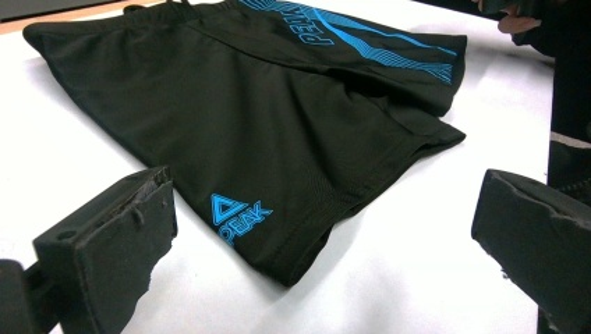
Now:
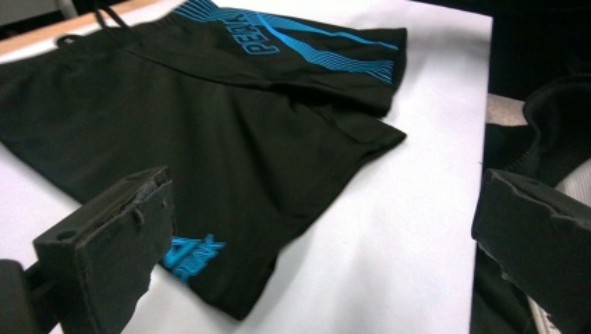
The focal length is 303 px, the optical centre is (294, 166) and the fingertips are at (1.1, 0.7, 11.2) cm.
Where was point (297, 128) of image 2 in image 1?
[352, 114]
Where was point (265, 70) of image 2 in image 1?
[320, 58]
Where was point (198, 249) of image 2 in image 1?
[245, 212]
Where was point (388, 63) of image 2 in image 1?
[446, 66]
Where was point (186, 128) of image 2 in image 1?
[240, 100]
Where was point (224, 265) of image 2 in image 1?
[274, 230]
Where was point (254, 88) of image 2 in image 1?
[310, 71]
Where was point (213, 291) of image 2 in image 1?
[260, 254]
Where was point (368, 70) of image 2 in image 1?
[427, 69]
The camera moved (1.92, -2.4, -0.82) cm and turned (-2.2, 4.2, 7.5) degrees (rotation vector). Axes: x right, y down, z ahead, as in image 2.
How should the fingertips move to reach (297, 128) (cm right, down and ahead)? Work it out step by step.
In image 1: (352, 114)
Lens distortion: small
Without the rotation = (352, 114) rotated by (2.2, -4.2, -7.5) degrees = (322, 97)
Parallax in y = 97 - 128 = -31 px
Pixels from centre = 97 - 166 = -69 px
Depth = (focal length × move down - pixels from centre × move ahead) / parallax = (303 × (-2.4) - (-69) × (-0.82)) / (-31) = (-727.2 - 56.58) / (-31) = -783.78 / (-31) = 25.3 cm
Right of the camera = (x - centre x) × depth / focal length = (297 - 294) × 25.3 / 303 = 0.3 cm
Down from the camera = (y - centre y) × depth / focal length = (128 - 166) × 25.3 / 303 = -3.2 cm
From the fingertips = (right, down, depth) - fingertips = (0.3, -3.2, 25.3) - (1.1, 0.7, 11.2) = (-0.8, -3.9, 14.1) cm
Between the fingers? no
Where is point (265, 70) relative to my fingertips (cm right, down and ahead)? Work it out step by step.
In image 1: (320, 58)
Lens distortion: small
Without the rotation = (320, 58) rotated by (2.2, -4.2, -7.5) degrees = (283, 44)
Parallax in y = 44 - 70 = -26 px
Pixels from centre = 44 - 166 = -122 px
Depth = (focal length × move down - pixels from centre × move ahead) / parallax = (303 × (-2.4) - (-122) × (-0.82)) / (-26) = (-727.2 - 100.04) / (-26) = -827.24 / (-26) = 31.8 cm
Right of the camera = (x - centre x) × depth / focal length = (265 - 294) × 31.8 / 303 = -3.0 cm
Down from the camera = (y - centre y) × depth / focal length = (70 - 166) × 31.8 / 303 = -10.1 cm
From the fingertips = (right, down, depth) - fingertips = (-3.0, -10.1, 31.8) - (1.1, 0.7, 11.2) = (-4.1, -10.8, 20.6) cm
Between the fingers? no
